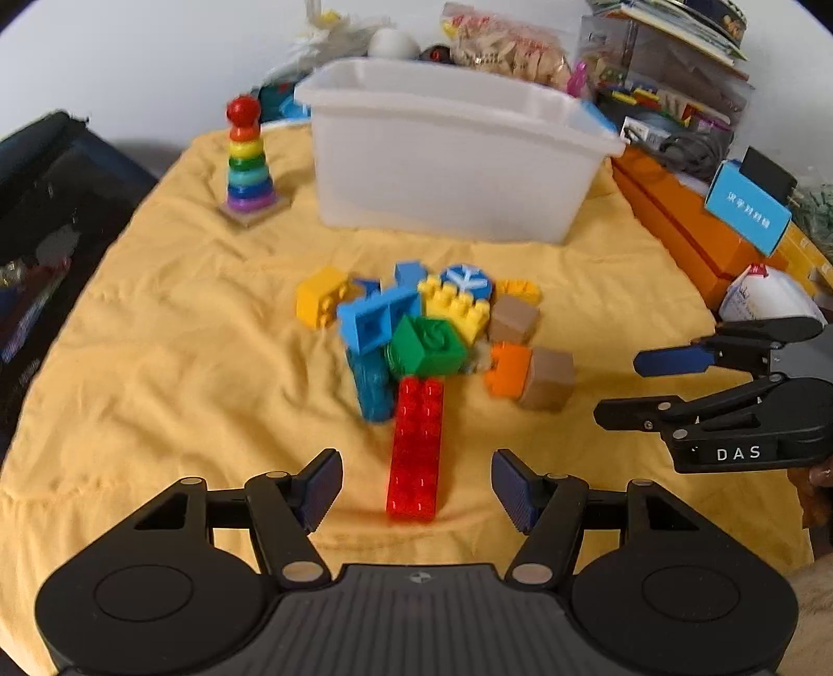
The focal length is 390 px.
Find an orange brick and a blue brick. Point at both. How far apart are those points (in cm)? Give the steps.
Orange brick: pixel (510, 360), depth: about 22.5 cm
Blue brick: pixel (368, 320), depth: about 21.3 cm
Offset across the image: about 8.4 cm
Depth offset = 22.5 - 21.3 = 1.2 cm
Total distance = sqrt(offset across the image^2 + depth offset^2) = sqrt(8.4^2 + 1.2^2) = 8.5 cm
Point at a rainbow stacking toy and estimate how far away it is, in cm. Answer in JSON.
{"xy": [253, 198], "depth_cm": 32.3}
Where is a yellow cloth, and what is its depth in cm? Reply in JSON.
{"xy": [183, 364], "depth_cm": 21.6}
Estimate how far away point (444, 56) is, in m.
0.50
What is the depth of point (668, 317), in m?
0.31
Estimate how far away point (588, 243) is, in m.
0.37
